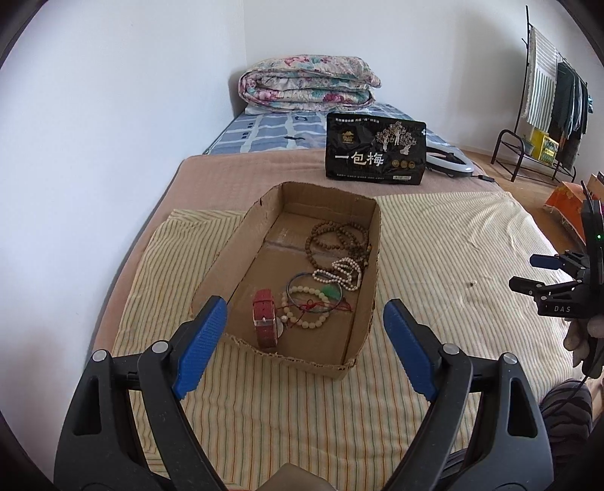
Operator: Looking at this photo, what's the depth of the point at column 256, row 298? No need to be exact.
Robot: It's 225 millimetres away.
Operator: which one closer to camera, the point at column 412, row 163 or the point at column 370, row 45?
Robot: The point at column 412, row 163 is the nearer one.
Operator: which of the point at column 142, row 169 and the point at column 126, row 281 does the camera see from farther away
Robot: The point at column 142, row 169, I'd say.
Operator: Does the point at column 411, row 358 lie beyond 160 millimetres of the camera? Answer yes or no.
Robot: No
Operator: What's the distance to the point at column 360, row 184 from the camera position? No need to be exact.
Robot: Maybe 496 millimetres.
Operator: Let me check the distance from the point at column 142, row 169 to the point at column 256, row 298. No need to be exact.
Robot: About 402 millimetres.
